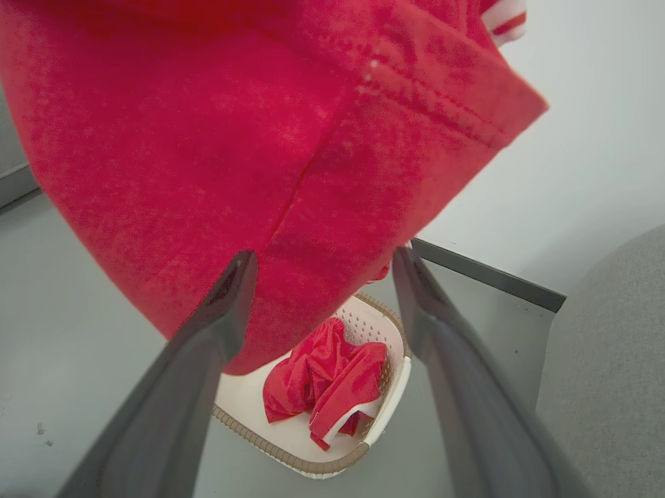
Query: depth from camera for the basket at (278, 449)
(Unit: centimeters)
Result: 35.2 centimeters
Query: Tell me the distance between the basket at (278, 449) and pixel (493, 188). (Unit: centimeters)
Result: 50.5 centimeters
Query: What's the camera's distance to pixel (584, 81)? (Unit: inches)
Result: 17.2 inches
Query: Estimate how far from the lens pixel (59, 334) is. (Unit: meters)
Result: 0.487 meters
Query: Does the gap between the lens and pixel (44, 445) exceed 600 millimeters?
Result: no
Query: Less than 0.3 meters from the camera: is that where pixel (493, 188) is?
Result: no
